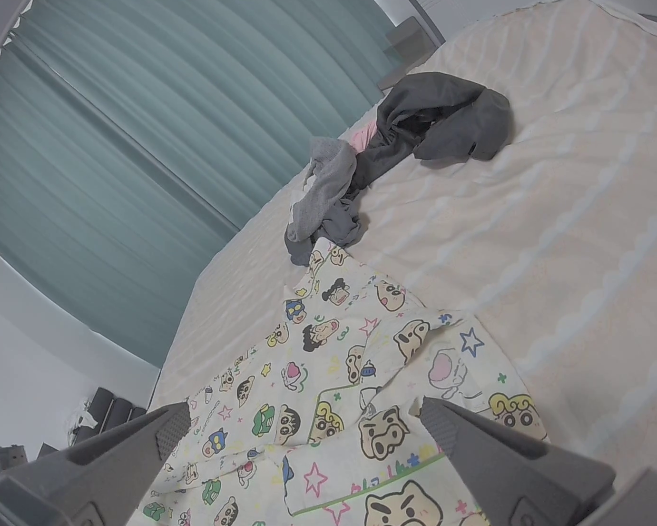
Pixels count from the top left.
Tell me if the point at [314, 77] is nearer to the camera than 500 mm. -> no
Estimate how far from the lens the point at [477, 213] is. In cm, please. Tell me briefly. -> The point at [477, 213] appears at a camera distance of 28.1 cm.
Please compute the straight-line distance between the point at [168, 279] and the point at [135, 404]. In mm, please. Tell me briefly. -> The point at [135, 404] lies at a distance from the point at [168, 279] of about 1149 mm.
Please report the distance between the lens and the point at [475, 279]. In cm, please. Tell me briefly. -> From where the picture was taken, the point at [475, 279] is about 23.3 cm away.
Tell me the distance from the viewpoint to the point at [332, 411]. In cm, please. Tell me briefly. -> The point at [332, 411] has a depth from the camera of 22.7 cm.
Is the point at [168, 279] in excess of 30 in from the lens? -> yes
